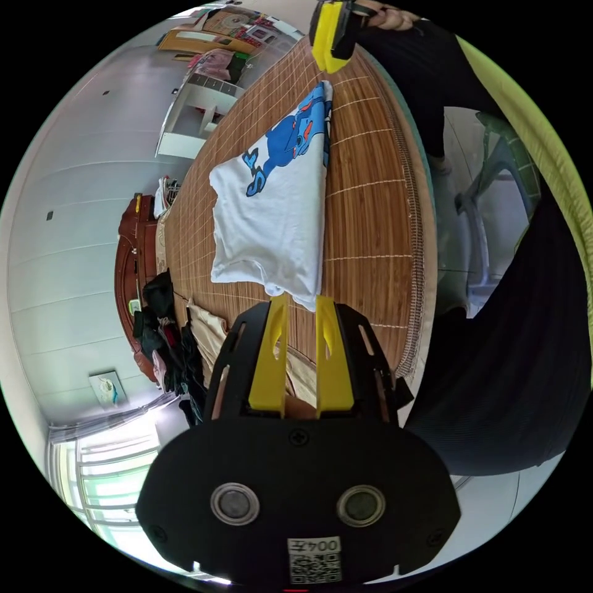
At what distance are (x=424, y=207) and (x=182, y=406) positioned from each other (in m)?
1.82

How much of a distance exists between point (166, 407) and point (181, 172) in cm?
456.3

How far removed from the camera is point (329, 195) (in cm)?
25.8

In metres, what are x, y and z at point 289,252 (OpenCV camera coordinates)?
(-0.023, -0.105, 0.356)

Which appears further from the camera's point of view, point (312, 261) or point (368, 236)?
point (312, 261)

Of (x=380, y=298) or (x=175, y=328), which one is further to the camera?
(x=175, y=328)

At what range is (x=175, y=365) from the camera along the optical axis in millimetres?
1577

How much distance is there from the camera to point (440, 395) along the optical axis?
20.7 cm

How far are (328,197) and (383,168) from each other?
0.10 meters

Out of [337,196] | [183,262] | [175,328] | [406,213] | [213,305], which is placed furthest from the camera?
[175,328]

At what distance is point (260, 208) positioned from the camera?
42.6 cm

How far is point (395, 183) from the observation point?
18.8 centimetres

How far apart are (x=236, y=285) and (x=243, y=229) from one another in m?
0.20

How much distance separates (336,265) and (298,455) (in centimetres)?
26.5

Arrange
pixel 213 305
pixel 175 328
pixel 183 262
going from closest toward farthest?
pixel 213 305 → pixel 183 262 → pixel 175 328

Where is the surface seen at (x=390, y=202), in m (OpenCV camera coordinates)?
(0.126, -0.139, 0.200)

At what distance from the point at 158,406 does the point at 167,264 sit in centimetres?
285.1

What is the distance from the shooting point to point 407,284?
210 millimetres

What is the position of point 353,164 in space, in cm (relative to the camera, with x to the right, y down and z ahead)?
(8.4, -21.9, 21.7)

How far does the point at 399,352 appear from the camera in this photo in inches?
9.07

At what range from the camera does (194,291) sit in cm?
104.0

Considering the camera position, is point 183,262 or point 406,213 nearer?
point 406,213

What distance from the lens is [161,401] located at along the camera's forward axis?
99.32 inches
